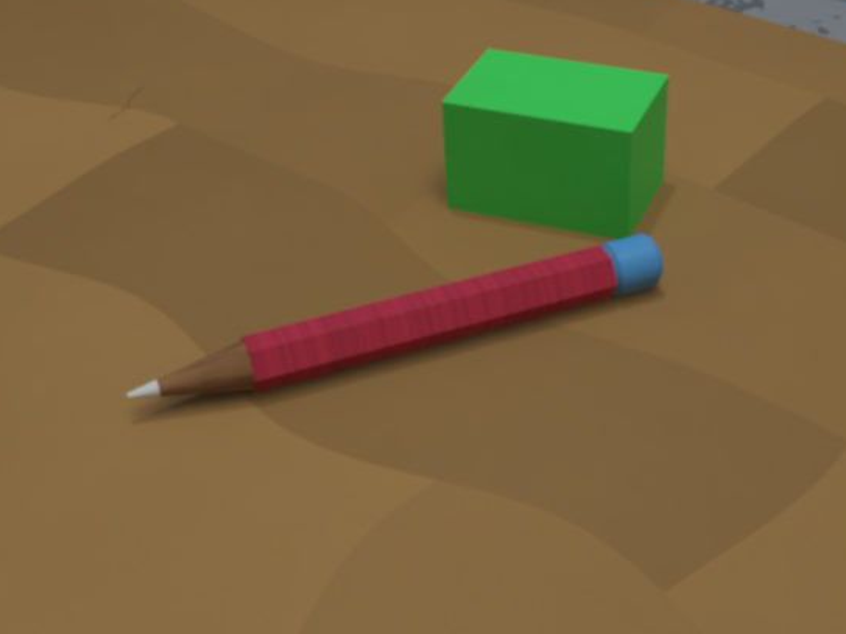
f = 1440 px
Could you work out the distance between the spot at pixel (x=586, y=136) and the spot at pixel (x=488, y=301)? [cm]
3.6 cm
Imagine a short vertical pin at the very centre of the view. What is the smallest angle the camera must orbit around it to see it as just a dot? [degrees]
54°
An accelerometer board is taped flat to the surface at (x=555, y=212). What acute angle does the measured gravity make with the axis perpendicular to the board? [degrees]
90°
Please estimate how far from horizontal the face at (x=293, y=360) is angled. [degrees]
60°
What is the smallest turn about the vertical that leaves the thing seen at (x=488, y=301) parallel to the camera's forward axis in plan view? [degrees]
72°
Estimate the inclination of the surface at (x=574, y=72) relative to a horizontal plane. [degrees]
0°
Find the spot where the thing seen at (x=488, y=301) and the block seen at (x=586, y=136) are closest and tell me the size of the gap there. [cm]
0.8 cm
